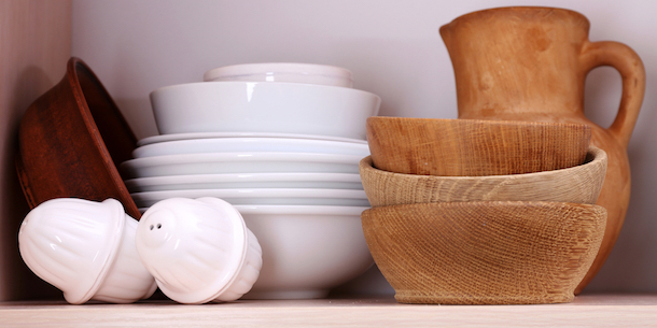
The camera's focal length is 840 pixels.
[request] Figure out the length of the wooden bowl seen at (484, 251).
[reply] 13.1 centimetres
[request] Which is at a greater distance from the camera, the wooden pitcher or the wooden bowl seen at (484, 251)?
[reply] The wooden pitcher
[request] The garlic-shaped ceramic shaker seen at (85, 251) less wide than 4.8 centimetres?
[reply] No
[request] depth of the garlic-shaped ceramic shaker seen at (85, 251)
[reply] 48.9 centimetres
